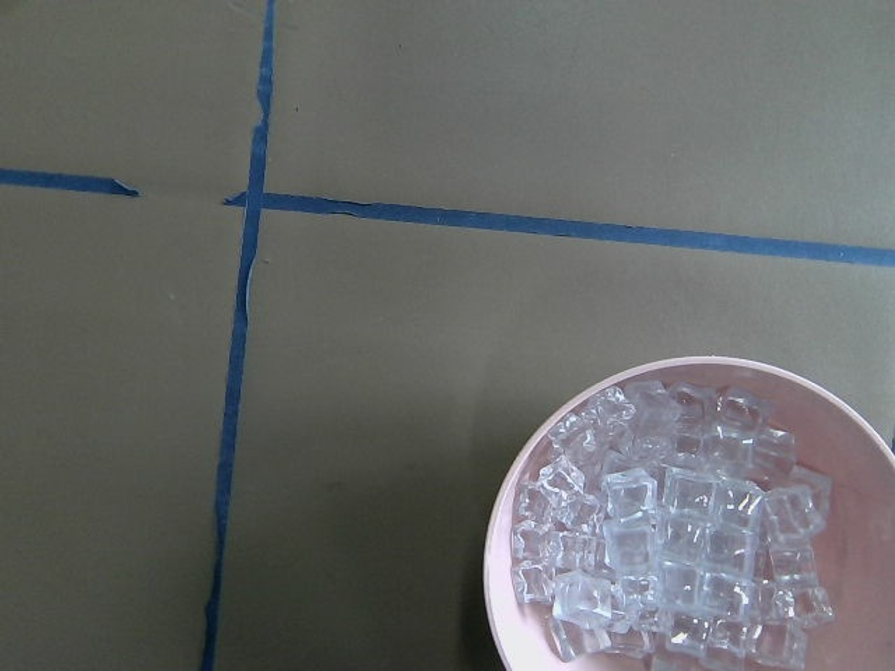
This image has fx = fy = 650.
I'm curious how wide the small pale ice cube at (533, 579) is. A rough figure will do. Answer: 0.02 m, roughly.
